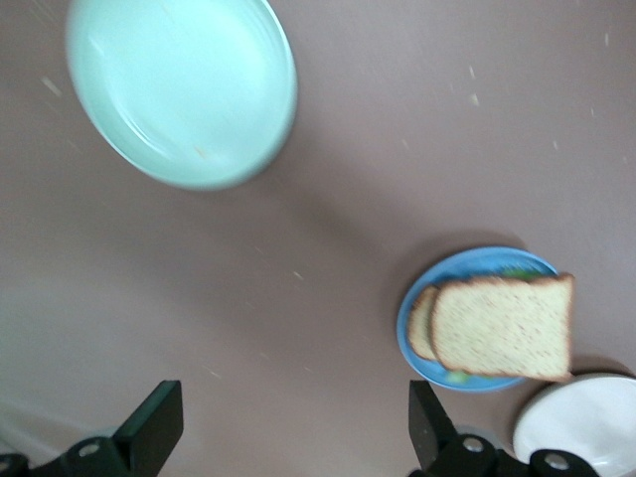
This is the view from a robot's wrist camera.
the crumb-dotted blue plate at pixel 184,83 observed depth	36 centimeters.
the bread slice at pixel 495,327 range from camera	41 centimeters.
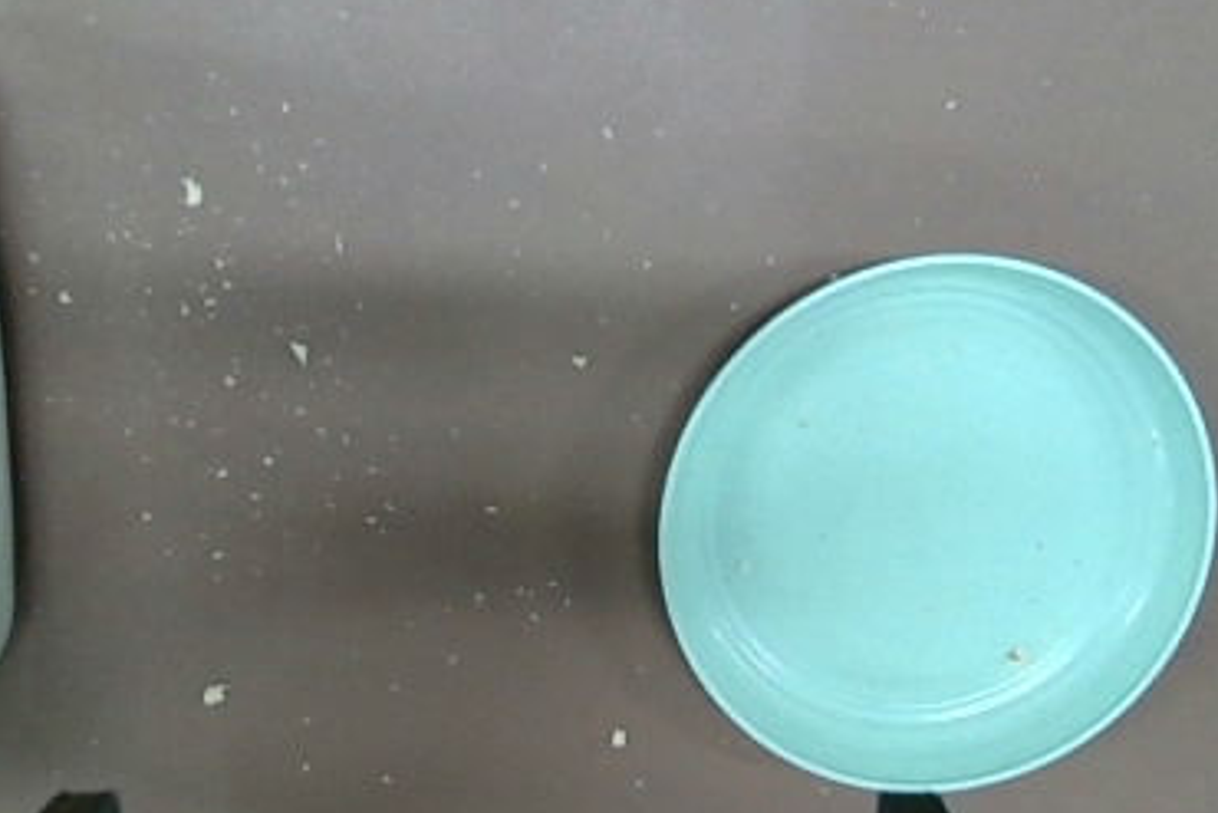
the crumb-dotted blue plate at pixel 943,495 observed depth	47 centimeters.
